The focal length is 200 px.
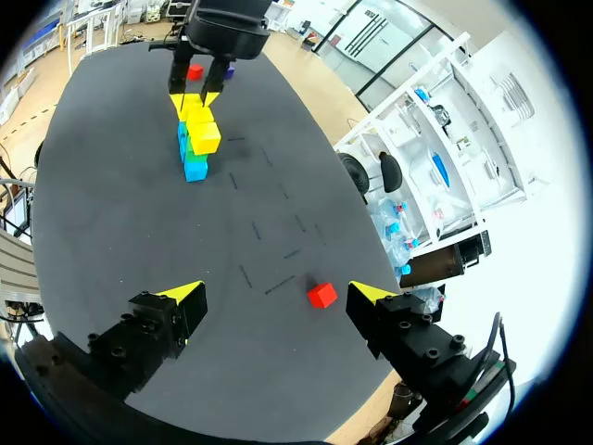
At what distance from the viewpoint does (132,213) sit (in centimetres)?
21.4

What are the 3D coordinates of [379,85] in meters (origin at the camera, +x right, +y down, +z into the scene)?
(1.554, -2.126, 2.389)

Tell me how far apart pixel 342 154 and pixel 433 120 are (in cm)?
72.0

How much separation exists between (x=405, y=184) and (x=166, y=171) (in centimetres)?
151.3

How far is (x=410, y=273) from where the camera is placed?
4.723ft

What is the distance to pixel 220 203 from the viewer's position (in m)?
0.286

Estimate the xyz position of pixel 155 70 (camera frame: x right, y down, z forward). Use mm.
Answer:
(-322, -363, 305)

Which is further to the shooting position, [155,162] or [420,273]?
[420,273]

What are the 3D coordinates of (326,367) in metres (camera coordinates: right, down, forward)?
(0.075, 0.267, 0.263)

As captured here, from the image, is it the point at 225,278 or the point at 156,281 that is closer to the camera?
the point at 156,281

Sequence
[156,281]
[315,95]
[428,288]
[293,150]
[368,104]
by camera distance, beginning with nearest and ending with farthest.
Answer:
[156,281] → [293,150] → [428,288] → [315,95] → [368,104]

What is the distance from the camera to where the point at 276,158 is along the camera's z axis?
371mm

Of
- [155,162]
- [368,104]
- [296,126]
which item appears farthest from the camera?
[368,104]

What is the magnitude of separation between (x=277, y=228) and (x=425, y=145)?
164.6 cm

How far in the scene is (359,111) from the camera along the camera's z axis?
2.471 m

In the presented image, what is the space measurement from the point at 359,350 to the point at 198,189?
0.423m

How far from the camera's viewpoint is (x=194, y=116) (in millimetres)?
216

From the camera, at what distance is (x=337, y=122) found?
200.8cm

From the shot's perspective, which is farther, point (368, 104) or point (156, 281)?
point (368, 104)

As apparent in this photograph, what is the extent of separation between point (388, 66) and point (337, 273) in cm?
332.1

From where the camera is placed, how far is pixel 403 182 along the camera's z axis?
4.210 ft

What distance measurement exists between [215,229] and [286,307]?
0.158 metres

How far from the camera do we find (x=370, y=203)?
1.307 meters
